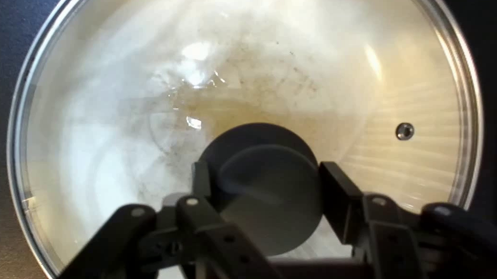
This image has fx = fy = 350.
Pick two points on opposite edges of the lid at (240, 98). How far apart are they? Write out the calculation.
Actual size ~ 25.7 cm
Edge pixels: (8, 139), (470, 59)
Apparent size = sqrt((470 - 8)**2 + (139 - 59)**2) = 469 px
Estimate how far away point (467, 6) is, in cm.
25.2
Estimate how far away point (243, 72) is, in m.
0.253
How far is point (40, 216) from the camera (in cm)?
22.8
